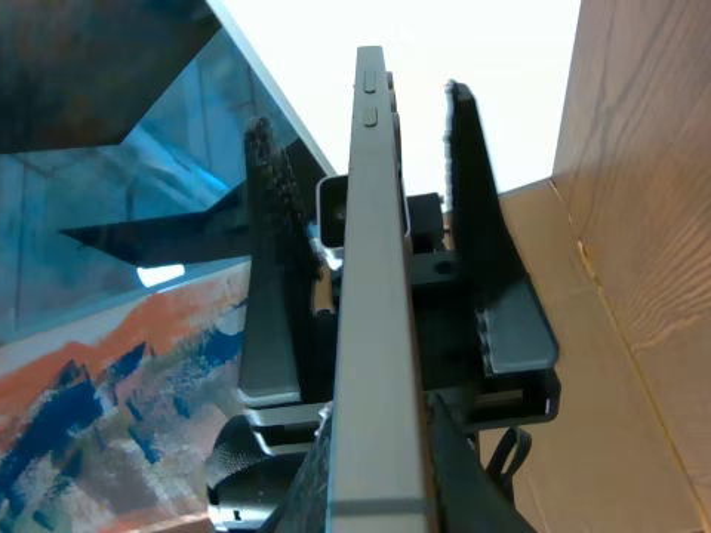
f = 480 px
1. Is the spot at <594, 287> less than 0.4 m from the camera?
No.
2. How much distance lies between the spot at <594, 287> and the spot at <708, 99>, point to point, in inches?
19.4 in or so.
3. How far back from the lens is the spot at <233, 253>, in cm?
It's about 100.1 cm away.
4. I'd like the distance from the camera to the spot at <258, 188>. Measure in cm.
13.8 cm, roughly.
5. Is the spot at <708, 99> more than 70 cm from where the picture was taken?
No.
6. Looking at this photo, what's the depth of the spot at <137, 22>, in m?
0.619 m from the camera.
